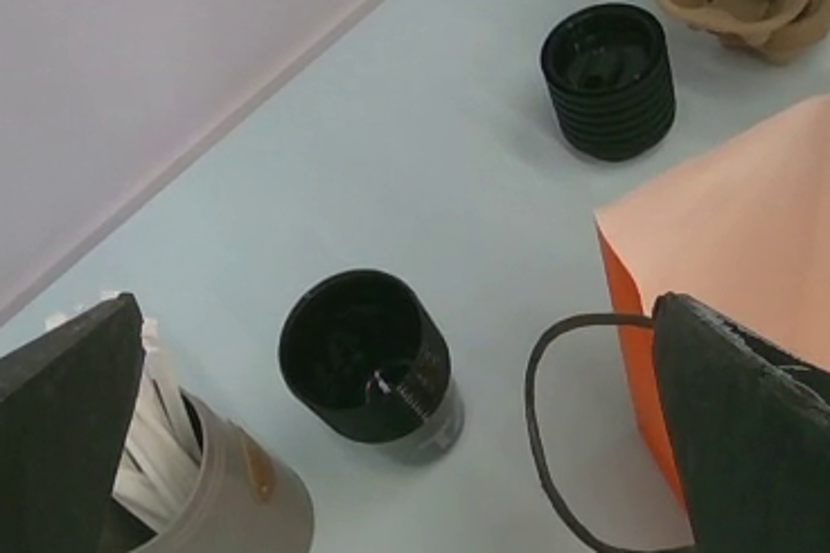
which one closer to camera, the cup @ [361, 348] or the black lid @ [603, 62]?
cup
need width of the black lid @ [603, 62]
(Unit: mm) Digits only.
85
